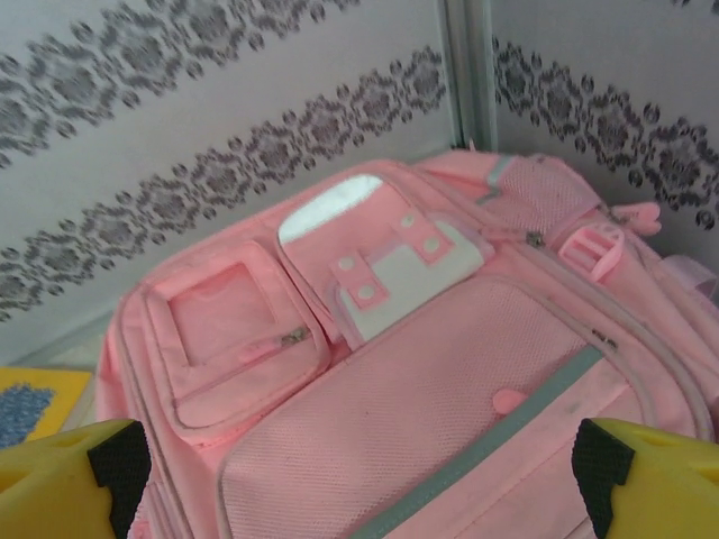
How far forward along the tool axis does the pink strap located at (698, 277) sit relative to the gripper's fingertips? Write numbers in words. two hundred four millimetres
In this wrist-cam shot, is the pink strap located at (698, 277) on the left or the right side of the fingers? right
